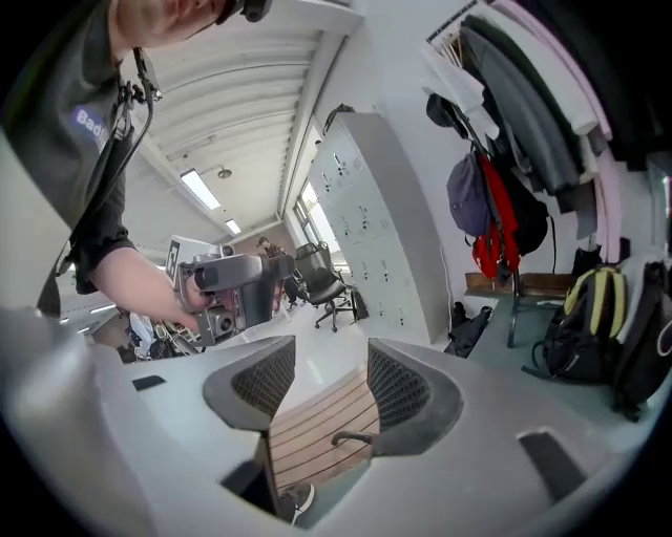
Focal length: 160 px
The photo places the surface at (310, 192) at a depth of 3.5 metres.
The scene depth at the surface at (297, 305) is 3.6 metres.
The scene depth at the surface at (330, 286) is 2.2 metres.
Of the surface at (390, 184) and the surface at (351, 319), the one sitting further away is the surface at (351, 319).
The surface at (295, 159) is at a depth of 2.6 metres.
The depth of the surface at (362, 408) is 0.7 metres.
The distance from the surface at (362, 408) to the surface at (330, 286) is 1.6 metres.
